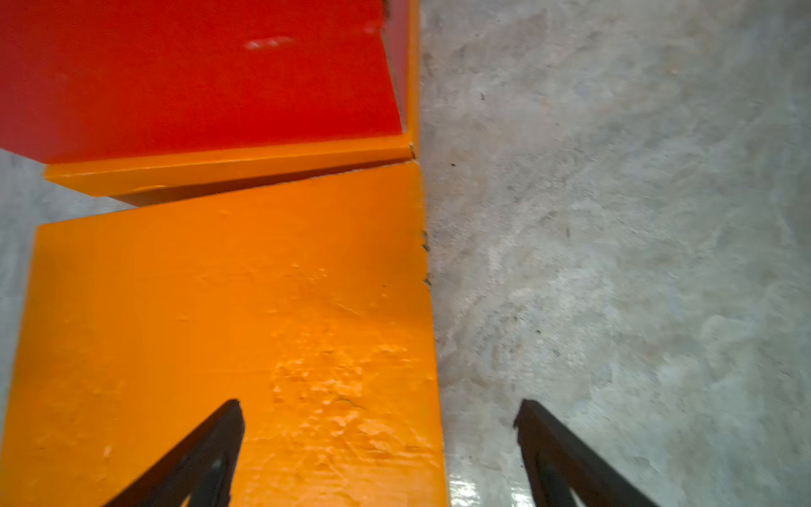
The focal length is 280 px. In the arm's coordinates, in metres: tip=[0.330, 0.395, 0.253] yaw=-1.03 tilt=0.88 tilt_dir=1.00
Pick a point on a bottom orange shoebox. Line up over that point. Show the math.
Bottom orange shoebox: at (257, 296)
Spot straight below the gripper: (480, 377)
Gap right in the image ≈ -0.111 m
Gap up in the image ≈ 0.049 m
Image right, in the arm's axes = (cos(yaw), sin(yaw)) = (cos(-1.03), sin(-1.03)) = (0.515, -0.857)
Image up, in the arm's axes = (-sin(yaw), cos(yaw)) = (0.857, 0.515)
Move = gap right * image right + gap up * image up = -0.111 * (0.515, -0.857) + 0.049 * (0.857, 0.515) = (-0.015, 0.120) m
Goal = tip + move = (0.330, 0.395) + (-0.015, 0.120) = (0.315, 0.515) m
Length of the move = sqrt((-0.015)^2 + 0.120^2) = 0.121 m
Lined up before moving (within 0.02 m)? 0.121 >= 0.02, so no
